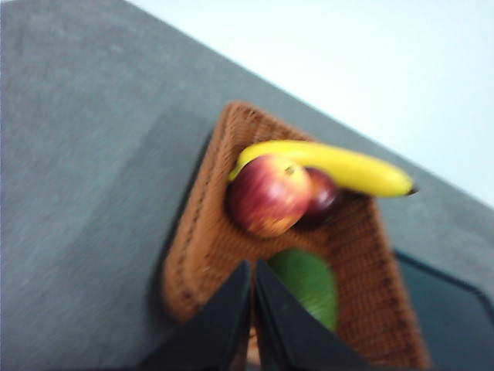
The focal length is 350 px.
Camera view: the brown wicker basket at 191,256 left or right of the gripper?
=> left
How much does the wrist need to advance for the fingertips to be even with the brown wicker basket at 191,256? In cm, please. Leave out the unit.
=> 7.5
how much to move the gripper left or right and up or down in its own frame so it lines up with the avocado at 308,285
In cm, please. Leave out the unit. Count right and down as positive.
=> (3.8, 8.0)
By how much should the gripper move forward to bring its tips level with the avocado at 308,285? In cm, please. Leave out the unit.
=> 10.0
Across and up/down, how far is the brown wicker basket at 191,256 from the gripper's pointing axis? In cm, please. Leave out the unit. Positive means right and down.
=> (-3.8, 4.1)
